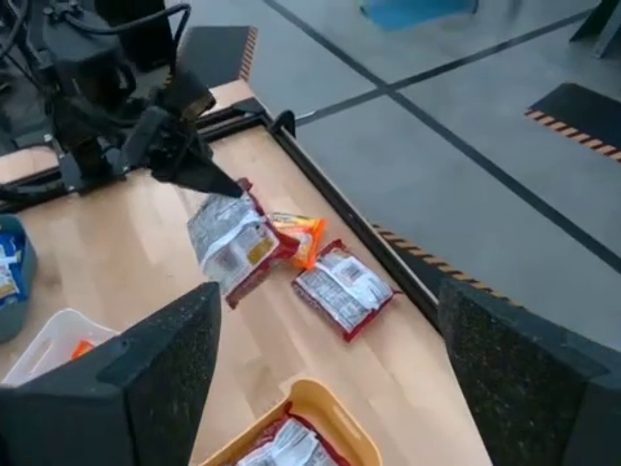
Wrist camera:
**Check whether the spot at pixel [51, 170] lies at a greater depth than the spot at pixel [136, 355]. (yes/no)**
yes

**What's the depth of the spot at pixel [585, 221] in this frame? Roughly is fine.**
6 feet

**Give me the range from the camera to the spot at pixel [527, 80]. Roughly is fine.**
9 feet

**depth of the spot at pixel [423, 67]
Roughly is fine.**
9 feet

